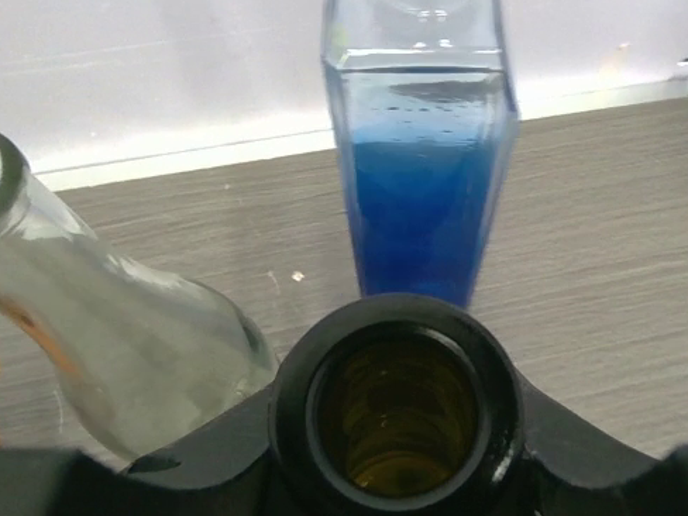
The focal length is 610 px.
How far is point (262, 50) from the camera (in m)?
0.422
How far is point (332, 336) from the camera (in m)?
0.094
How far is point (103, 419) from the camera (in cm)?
22.8
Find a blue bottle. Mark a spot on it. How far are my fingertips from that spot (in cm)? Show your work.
Where the fingertips would meet: pixel (401, 352), depth ≈ 14.9 cm
Blue bottle: pixel (415, 62), depth ≈ 16.9 cm
Ahead = object depth - fingertip depth = 16.9 - 14.9 = 2.0 cm
Right of the fingertips ≈ 0.3 cm
Down from the fingertips ≈ -7.8 cm
Total distance = sqrt(ahead^2 + right^2 + down^2) = sqrt(2.0^2 + 0.3^2 + (-7.8)^2) = 8.1 cm
